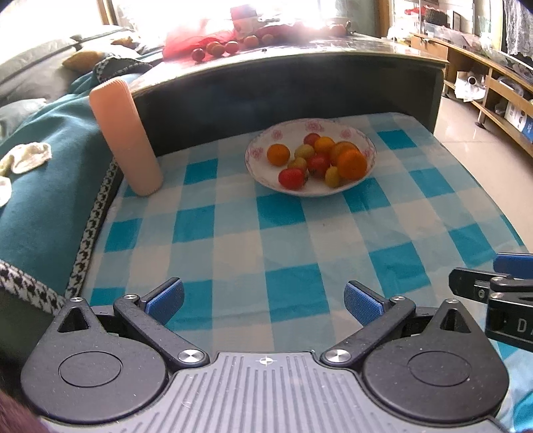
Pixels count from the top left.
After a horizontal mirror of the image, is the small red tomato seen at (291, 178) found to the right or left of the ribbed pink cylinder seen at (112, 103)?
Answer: left
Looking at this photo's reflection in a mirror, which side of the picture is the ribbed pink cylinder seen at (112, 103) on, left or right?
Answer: right
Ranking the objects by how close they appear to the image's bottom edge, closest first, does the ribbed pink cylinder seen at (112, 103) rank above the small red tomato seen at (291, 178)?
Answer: no
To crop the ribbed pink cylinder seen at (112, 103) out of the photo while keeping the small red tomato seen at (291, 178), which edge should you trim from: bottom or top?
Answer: top
